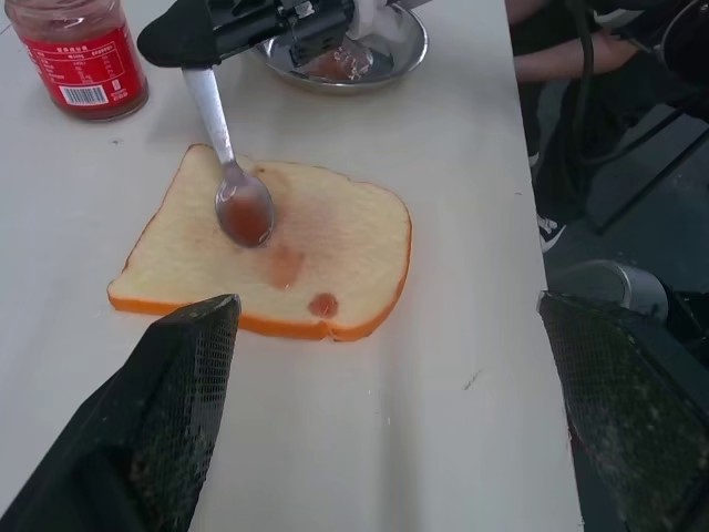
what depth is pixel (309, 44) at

10.0 in

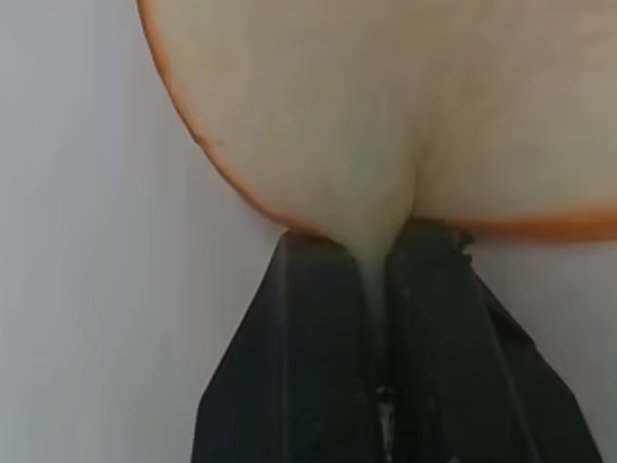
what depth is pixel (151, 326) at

4.1 in

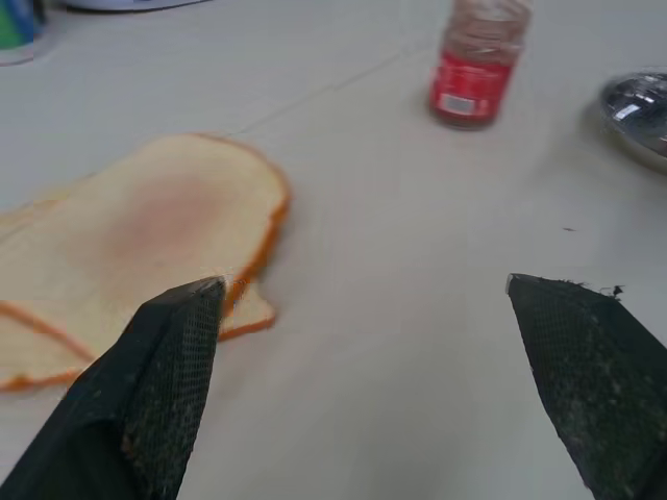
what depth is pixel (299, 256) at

9.1 in

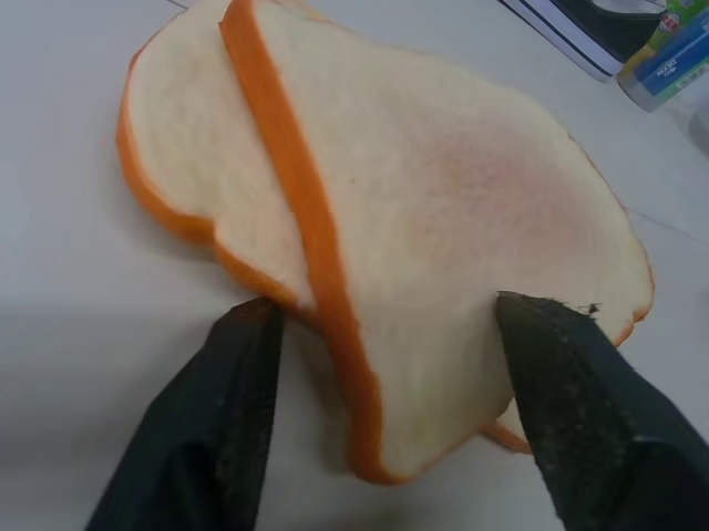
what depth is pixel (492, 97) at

6.1 in

